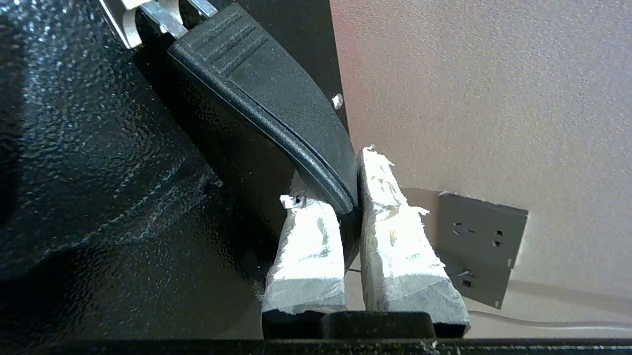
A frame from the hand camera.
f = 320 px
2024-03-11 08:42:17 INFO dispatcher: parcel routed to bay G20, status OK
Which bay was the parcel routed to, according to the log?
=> Bay G20
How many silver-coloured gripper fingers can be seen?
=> Two fingers
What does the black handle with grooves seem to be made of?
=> It seems to be made of black plastic.
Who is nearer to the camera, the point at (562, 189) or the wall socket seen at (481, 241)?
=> The point at (562, 189), I think.
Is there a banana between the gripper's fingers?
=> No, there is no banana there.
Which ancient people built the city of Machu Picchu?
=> The Inca built Machu Picchu.
